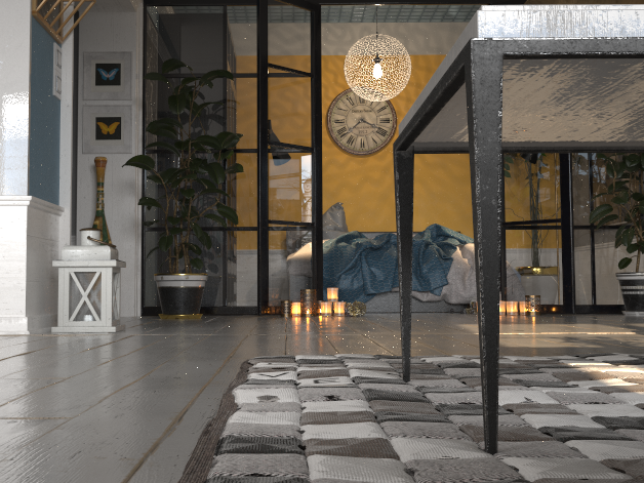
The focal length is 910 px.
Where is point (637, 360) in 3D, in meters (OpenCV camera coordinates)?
(0.72, 0.27, 2.13)

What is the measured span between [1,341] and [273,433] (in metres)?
2.52

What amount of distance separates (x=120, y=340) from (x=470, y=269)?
425cm

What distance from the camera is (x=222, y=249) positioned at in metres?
6.67

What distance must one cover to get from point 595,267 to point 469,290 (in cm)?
94

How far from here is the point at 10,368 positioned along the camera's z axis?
2.22 m

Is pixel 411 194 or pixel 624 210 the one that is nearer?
pixel 411 194

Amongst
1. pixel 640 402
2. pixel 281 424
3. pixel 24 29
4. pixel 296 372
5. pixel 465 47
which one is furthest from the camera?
pixel 24 29

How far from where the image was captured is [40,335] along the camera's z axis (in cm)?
376

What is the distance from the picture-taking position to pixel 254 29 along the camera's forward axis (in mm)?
6762

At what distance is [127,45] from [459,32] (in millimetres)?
4199

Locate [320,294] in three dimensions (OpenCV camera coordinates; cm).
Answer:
(-1, 39, 665)

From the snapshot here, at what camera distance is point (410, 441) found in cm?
104

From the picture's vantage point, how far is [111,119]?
6.52m

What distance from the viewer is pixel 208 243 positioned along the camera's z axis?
6244 mm

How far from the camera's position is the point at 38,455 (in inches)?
40.4

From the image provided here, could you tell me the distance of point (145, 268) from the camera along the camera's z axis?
21.8 feet

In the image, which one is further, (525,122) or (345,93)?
(345,93)

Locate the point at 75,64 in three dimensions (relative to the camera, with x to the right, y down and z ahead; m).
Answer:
(-1.87, -1.35, 6.79)

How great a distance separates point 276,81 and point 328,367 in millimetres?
4766

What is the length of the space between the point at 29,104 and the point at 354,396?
2.91 metres

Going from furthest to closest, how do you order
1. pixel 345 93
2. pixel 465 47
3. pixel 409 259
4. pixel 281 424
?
pixel 345 93 → pixel 409 259 → pixel 281 424 → pixel 465 47

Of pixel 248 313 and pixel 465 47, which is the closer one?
pixel 465 47
